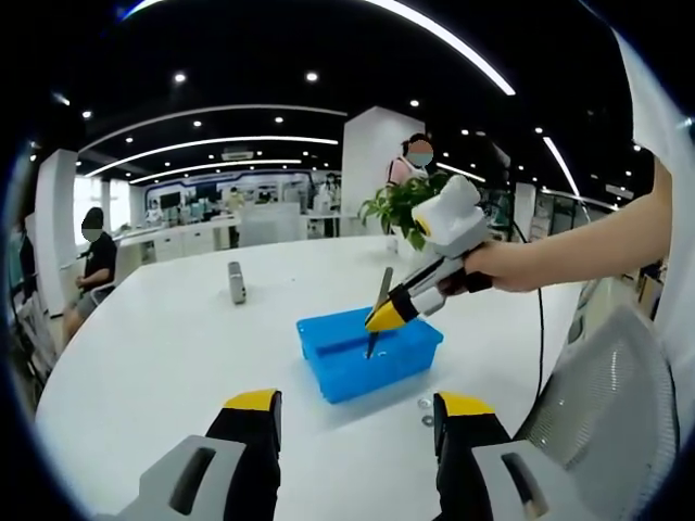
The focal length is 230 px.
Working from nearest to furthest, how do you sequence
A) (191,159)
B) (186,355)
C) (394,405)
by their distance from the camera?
1. (394,405)
2. (186,355)
3. (191,159)

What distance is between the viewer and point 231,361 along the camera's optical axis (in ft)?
0.930

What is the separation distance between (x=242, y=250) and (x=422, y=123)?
3490 millimetres

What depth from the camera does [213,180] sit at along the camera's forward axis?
152.12 inches

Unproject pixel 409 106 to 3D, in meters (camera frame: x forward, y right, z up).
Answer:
(2.711, 0.761, 2.689)

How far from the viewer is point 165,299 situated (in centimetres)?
44.1

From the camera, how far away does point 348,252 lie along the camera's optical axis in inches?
36.76

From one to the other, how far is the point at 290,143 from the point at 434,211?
17.204ft

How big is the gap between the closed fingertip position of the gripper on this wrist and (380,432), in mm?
131

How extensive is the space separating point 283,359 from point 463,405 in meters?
0.277

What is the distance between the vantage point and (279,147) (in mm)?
4193

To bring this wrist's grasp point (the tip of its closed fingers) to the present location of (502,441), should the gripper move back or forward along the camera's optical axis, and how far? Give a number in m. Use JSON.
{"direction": "back", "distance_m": 0.064}

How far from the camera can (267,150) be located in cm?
414.8

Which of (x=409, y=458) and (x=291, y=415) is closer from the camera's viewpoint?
(x=409, y=458)

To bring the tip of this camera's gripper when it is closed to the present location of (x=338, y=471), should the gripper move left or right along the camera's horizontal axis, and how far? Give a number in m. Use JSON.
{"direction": "left", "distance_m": 0.024}

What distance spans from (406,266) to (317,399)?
0.599 meters

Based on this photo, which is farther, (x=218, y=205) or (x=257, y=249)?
(x=218, y=205)

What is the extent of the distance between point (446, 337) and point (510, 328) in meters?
0.161

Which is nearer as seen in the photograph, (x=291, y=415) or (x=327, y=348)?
(x=291, y=415)

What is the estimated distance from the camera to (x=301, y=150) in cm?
441.0

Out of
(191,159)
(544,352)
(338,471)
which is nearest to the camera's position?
(338,471)

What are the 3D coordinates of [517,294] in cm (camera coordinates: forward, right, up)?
(56.1, 46.2, -3.9)

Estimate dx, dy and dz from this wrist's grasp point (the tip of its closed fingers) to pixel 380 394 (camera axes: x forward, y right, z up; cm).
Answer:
(13.8, 2.1, -7.9)

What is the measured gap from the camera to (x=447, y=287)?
0.769 ft

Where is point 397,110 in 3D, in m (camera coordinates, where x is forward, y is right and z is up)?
(2.740, 0.571, 2.611)

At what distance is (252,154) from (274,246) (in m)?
4.477

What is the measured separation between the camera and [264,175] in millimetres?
4340
